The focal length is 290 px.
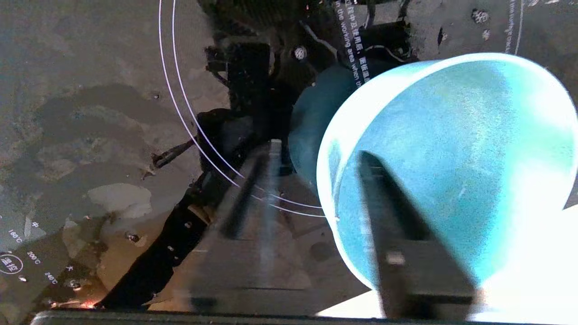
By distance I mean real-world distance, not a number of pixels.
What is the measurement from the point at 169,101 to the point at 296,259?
116 mm

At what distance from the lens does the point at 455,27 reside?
150 millimetres

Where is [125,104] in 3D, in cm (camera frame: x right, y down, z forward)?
(-7.9, -3.0, 13.9)

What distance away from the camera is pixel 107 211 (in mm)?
153

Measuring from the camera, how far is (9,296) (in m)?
0.166

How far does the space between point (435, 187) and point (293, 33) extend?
10.7 centimetres

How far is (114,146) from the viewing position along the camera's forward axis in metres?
0.149

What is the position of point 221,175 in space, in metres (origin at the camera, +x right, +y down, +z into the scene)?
(-0.036, 0.004, 0.155)

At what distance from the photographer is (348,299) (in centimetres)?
20.2

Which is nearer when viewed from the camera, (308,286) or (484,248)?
(484,248)

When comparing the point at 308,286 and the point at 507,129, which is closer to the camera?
the point at 507,129

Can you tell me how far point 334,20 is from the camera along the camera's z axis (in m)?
0.136

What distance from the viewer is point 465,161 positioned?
15.0cm

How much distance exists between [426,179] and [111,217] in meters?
0.168

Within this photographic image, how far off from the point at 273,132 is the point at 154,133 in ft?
0.194

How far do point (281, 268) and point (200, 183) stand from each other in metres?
0.074

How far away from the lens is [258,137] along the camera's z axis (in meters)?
0.151

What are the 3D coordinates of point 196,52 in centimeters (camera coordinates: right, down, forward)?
(-4.3, -5.2, 13.4)

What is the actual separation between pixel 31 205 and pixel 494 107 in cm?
24.1

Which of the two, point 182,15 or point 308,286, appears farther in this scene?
point 308,286

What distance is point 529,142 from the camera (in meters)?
0.131
